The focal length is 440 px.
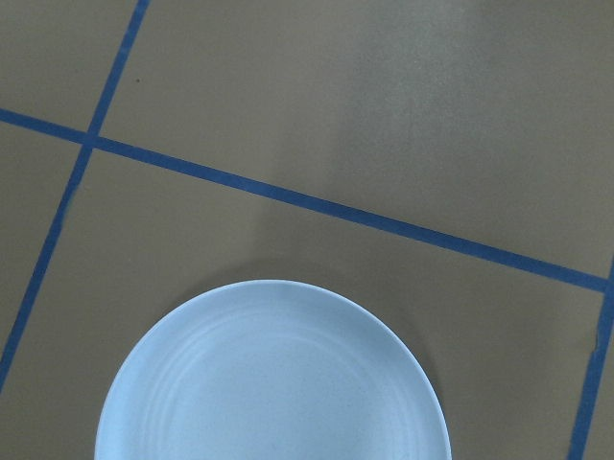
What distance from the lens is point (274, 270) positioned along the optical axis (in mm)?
329

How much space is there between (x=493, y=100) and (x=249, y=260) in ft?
0.709

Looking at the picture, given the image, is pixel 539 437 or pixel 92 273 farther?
pixel 92 273

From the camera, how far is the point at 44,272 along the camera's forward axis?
1.119 feet

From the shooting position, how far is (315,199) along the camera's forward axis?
33.0 centimetres

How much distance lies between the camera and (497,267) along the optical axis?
0.313 metres

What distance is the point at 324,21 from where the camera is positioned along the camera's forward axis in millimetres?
348

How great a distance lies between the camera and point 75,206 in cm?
34.6

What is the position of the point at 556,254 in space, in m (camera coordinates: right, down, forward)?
(0.174, 0.018, 0.310)

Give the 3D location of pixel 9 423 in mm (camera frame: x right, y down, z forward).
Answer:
(-224, 146, 330)

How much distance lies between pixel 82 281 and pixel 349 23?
0.287 metres

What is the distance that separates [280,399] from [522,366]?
0.168 m

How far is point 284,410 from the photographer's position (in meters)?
0.309

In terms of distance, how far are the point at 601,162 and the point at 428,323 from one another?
16.9 cm

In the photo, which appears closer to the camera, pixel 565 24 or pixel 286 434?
pixel 286 434

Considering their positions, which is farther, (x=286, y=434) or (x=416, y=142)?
(x=416, y=142)

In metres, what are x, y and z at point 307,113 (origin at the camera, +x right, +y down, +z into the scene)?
(-0.001, -0.088, 0.339)

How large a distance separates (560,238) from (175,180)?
0.285 m

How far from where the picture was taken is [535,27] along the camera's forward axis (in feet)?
1.092

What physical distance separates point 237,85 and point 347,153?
0.102 meters

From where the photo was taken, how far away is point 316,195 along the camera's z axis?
1.083 feet
